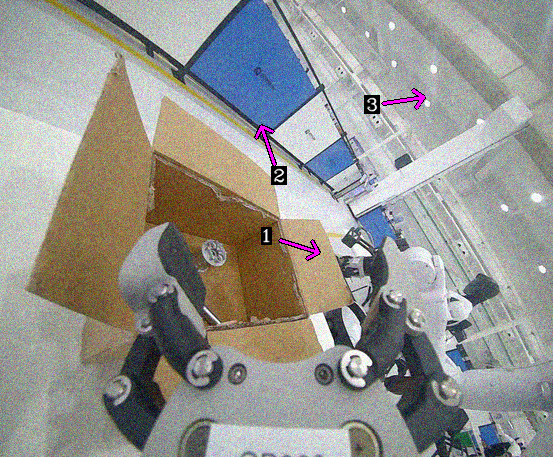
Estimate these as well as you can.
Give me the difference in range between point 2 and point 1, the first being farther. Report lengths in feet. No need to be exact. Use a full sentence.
The front-to-back separation from point 1 back to point 2 is 8 feet.
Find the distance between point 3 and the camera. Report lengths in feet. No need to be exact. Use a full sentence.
Measured from the camera, point 3 is 20 feet away.
